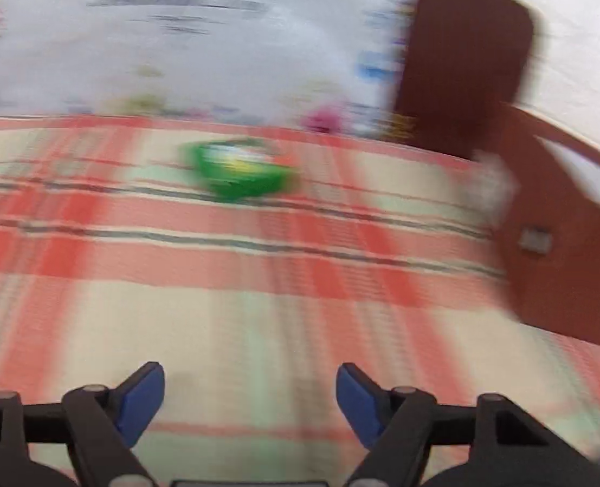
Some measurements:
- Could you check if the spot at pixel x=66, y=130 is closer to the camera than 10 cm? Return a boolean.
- false
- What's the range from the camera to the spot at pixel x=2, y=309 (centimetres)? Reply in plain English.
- The spot at pixel x=2, y=309 lies at roughly 15.7 cm from the camera.
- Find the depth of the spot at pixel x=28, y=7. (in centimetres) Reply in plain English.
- Seen from the camera, the spot at pixel x=28, y=7 lies at a depth of 28.8 cm.
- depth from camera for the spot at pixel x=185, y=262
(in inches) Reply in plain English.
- The camera sees the spot at pixel x=185, y=262 at a depth of 8.4 in.
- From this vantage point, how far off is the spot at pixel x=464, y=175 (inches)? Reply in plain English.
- The spot at pixel x=464, y=175 has a depth from the camera of 16.6 in.
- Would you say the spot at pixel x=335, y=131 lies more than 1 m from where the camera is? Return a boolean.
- false
